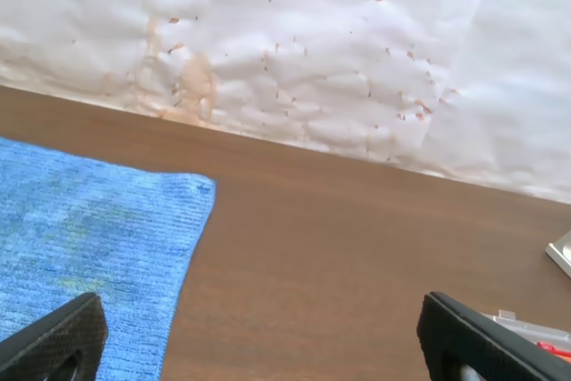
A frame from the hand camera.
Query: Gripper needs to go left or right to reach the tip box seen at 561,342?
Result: Right.
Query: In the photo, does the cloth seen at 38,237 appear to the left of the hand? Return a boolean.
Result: True
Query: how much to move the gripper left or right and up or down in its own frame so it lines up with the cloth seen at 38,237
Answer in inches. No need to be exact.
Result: 8 in left / 5 in down.
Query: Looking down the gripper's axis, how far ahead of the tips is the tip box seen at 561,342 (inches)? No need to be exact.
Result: 7 in.
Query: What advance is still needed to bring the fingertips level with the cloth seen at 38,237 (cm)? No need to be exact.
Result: 19 cm.
